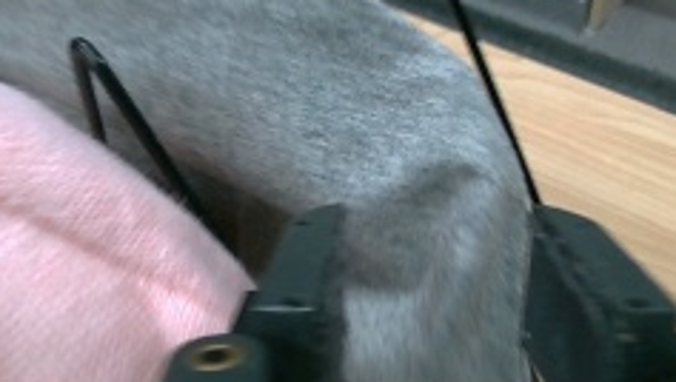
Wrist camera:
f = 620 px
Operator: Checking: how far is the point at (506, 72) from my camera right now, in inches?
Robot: Approximately 15.1in.
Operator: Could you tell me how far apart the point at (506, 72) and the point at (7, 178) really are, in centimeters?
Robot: The distance is about 32.5cm.
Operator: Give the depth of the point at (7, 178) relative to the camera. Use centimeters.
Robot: Depth: 11.2cm.
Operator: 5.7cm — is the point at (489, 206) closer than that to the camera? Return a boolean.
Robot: false
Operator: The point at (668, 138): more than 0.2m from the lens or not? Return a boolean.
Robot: true
